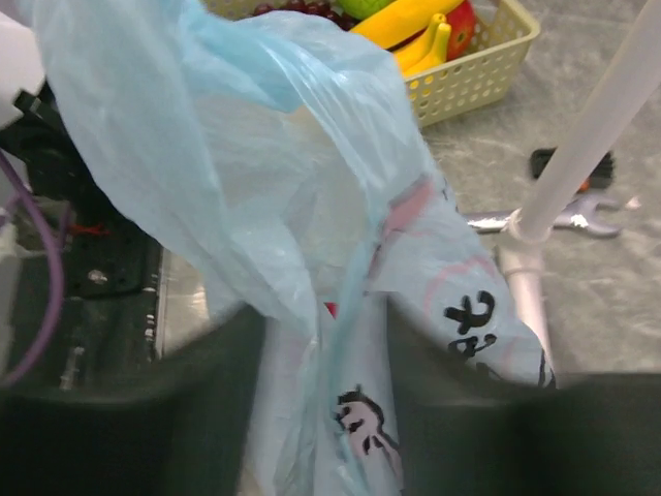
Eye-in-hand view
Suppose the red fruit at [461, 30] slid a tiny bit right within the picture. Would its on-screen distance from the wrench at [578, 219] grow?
no
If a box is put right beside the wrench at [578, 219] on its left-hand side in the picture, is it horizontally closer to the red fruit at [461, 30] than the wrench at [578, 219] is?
yes
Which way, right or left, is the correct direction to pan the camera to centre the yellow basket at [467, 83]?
right
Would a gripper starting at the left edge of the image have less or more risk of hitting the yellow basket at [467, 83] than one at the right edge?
less
